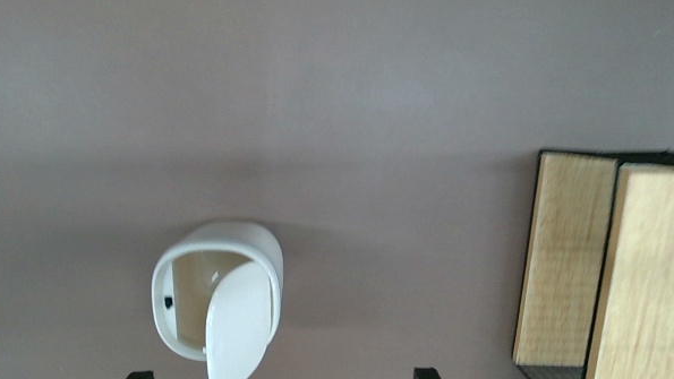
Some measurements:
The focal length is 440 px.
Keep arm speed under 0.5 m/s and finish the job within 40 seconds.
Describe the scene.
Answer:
A white container with its lid open is on a plain greyish surface. Light wood-coloured pieces with black edges are at the right. Two small dark tips show at the bottom edge.
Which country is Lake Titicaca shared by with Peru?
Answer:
Bolivia
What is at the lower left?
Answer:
It is a white rounded container with an open lid.
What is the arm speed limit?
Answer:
0.5 m/s
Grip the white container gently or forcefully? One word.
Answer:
Gently
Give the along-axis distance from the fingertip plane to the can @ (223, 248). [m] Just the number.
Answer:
0.285
